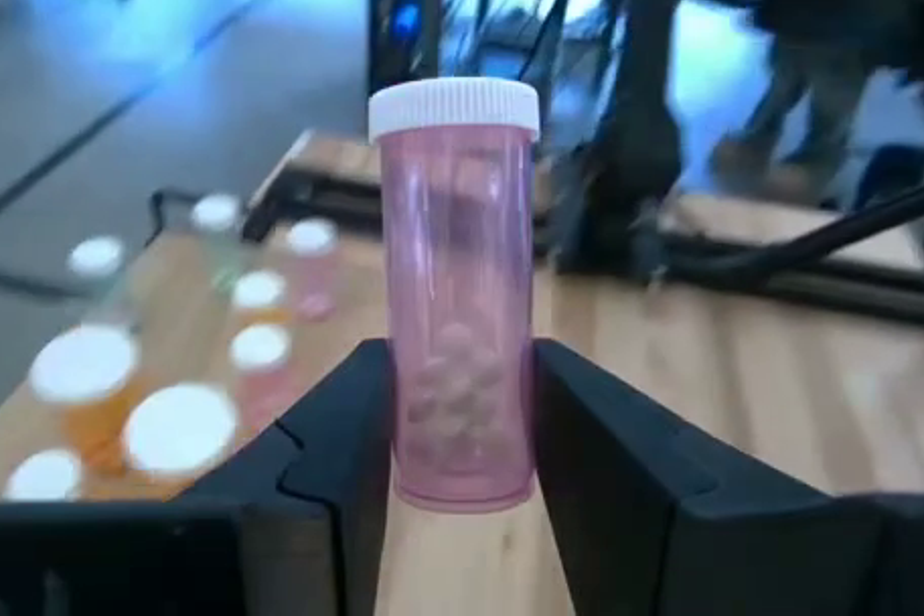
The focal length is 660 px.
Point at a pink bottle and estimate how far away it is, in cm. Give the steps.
Location: (454, 126)
Opposite edges: (453, 78), (453, 511)
Size in the image = 511 − 78 = 433 px
True size ≈ 6.2 cm
Distance = focal length × true size / size in the image = 660 × 6.2 / 433 = 9.5 cm
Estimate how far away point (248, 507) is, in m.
0.038
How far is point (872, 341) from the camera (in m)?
0.638
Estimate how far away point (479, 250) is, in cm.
9.5
